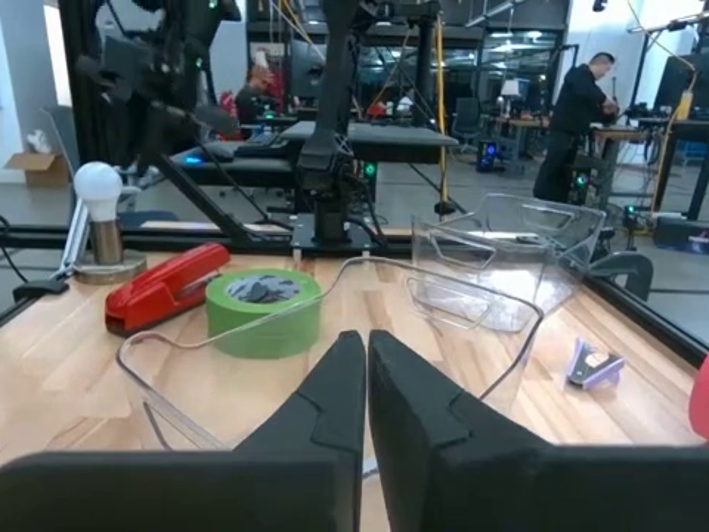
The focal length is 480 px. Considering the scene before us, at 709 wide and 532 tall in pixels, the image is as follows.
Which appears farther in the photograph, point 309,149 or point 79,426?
point 309,149

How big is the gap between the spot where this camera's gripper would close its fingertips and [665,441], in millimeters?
384

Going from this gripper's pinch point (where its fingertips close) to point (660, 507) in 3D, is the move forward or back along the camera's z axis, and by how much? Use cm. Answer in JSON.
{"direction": "back", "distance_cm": 7.2}

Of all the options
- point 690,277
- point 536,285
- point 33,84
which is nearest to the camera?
point 536,285

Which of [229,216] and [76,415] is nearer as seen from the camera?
[76,415]

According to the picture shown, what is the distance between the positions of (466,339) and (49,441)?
1.316 ft

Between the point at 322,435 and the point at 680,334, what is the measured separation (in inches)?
23.38

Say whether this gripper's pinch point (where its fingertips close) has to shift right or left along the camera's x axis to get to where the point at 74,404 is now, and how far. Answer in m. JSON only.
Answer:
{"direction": "left", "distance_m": 0.234}

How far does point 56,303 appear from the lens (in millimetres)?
550

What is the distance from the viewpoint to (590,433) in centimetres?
38.9

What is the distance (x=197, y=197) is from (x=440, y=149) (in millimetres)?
727

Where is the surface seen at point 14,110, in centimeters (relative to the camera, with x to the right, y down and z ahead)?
(-359.0, -164.5, 478.8)

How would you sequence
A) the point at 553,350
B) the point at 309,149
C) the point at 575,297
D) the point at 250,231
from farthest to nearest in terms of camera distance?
the point at 250,231
the point at 309,149
the point at 575,297
the point at 553,350

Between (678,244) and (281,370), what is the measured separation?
4.424 m

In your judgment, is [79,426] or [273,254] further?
[273,254]

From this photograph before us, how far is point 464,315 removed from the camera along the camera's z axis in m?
0.584

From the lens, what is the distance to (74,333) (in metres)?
0.488

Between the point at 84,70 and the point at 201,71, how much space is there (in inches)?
4.78

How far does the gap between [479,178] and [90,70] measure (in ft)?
17.572

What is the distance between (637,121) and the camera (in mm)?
4443

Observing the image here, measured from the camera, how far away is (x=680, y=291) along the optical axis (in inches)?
122.15

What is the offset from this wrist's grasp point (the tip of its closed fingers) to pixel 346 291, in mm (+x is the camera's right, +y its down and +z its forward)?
(-15, 15, 526)

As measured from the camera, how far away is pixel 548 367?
48.4 centimetres

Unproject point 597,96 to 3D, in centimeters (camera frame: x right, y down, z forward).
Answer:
(197.2, -137.9, 403.9)

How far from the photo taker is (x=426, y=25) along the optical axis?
1501 mm

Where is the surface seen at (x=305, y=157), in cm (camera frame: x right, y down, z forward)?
(-7.5, -16.2, 71.6)

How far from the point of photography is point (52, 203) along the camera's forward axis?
408.3cm
